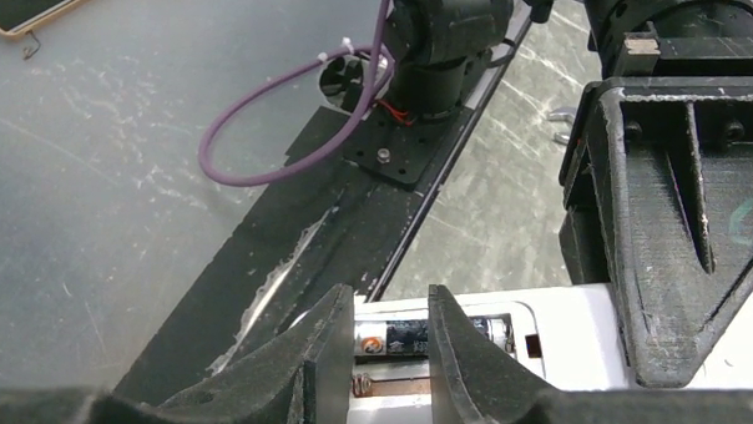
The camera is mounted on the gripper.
Prompt: What is the Euclidean distance from the gripper fingertips to the battery? No need to be exact.
Response: Around 1 cm.

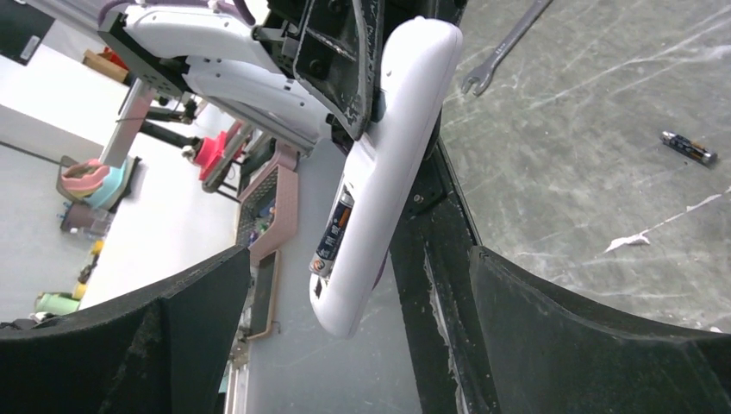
Prompt: What is the Euclidean distance from the gripper fingertips to the battery @ 676,141? No need to be exact.
Response: Around 31 cm.

